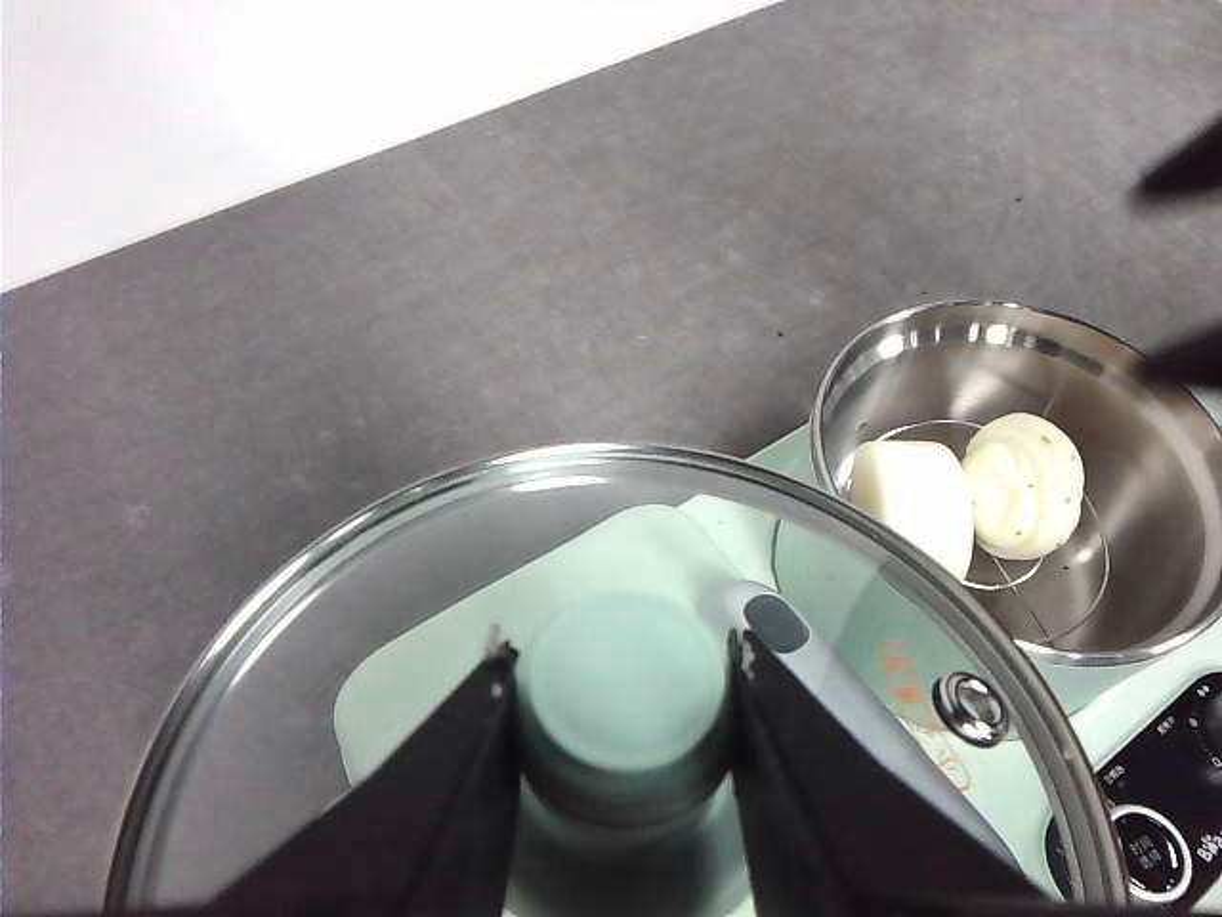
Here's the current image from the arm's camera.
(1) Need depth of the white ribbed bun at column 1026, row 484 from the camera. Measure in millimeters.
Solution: 344 mm.
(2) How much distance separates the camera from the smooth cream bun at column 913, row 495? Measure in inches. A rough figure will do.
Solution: 13 in.
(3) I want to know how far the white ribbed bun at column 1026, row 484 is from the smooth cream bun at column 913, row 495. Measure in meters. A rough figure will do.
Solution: 0.05 m.
